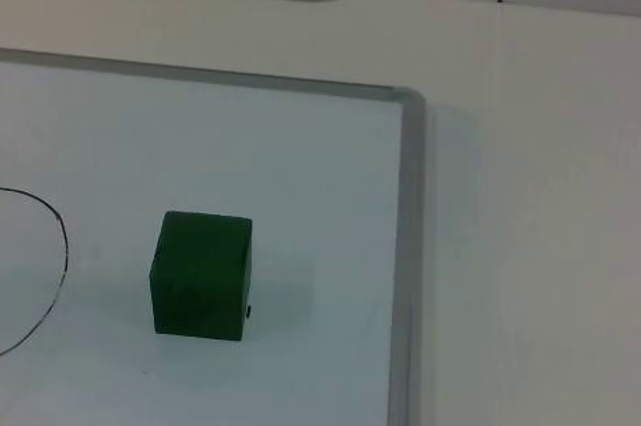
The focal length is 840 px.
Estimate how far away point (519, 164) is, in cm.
57.2
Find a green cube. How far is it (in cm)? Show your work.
Location: (204, 275)
Edges: (195, 336), (206, 213)
Apparent size = sqrt((206 - 195)**2 + (336 - 213)**2) = 123 px
Real size ~ 6.8 cm
Depth = focal length * real size / apparent size = 840 * 6.8 / 123 = 46.4 cm
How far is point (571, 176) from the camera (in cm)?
56.4
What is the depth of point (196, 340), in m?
0.466
